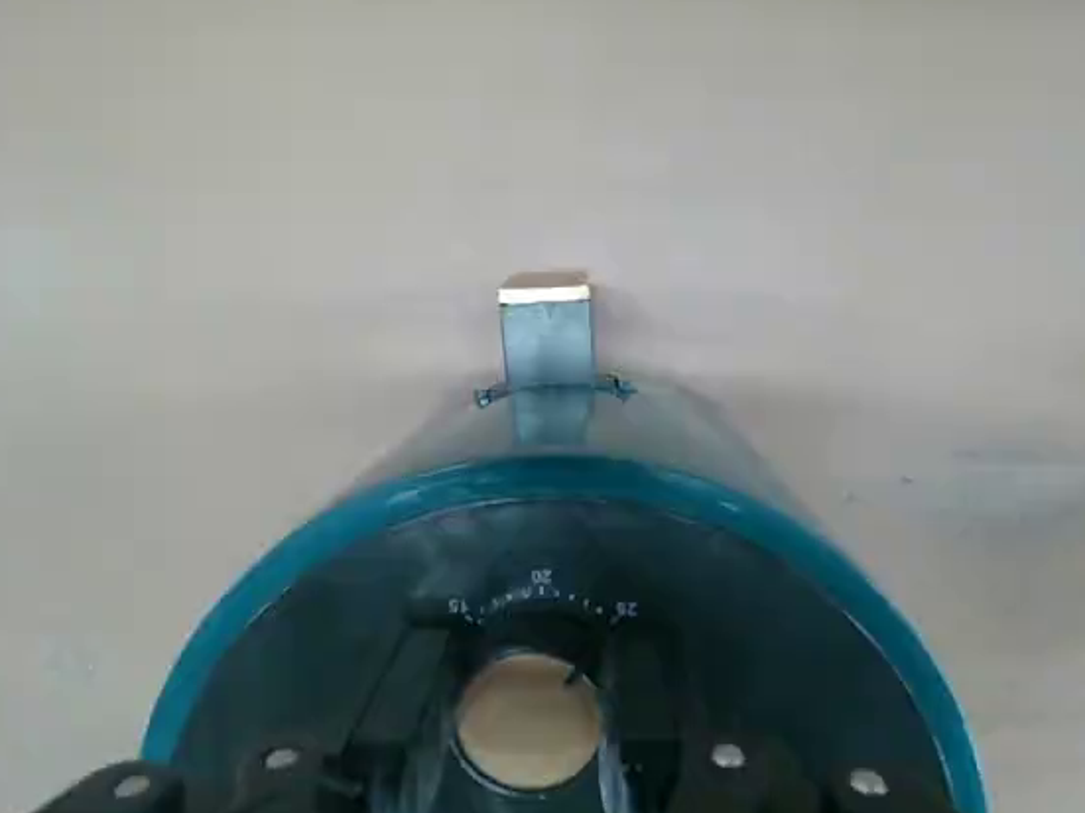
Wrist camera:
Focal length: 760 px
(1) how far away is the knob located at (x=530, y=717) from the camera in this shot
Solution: The depth is 15.5 cm.
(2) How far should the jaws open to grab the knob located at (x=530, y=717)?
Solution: About 3.0 cm across.
